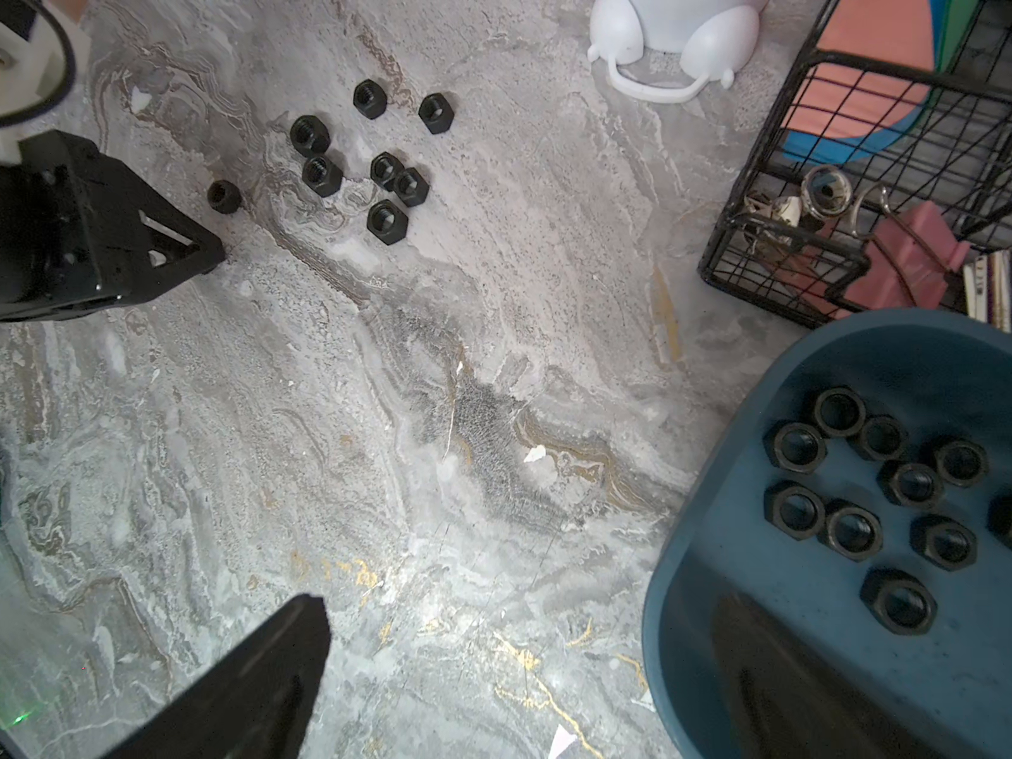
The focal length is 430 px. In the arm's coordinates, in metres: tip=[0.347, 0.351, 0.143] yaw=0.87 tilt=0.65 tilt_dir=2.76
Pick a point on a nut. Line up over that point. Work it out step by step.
Nut: pixel (899, 602)
Spot straight below the gripper: (583, 518)
Error right in the image ≈ 0.134 m
Error up in the image ≈ -0.024 m
Image right, in the arm's axes = (cos(yaw), sin(yaw)) = (cos(0.87), sin(0.87)) = (0.645, 0.764)
Image up, in the arm's axes = (-sin(yaw), cos(yaw)) = (-0.764, 0.645)
Move = error right * image right + error up * image up = 0.134 * (0.645, 0.764) + (-0.024) * (-0.764, 0.645) = (0.105, 0.087) m
Target = tip + move = (0.347, 0.351) + (0.105, 0.087) = (0.452, 0.438) m
Distance to move = sqrt(0.105^2 + 0.087^2) = 0.136 m
Lined up before moving (within 0.02 m)? 0.136 >= 0.02, so no
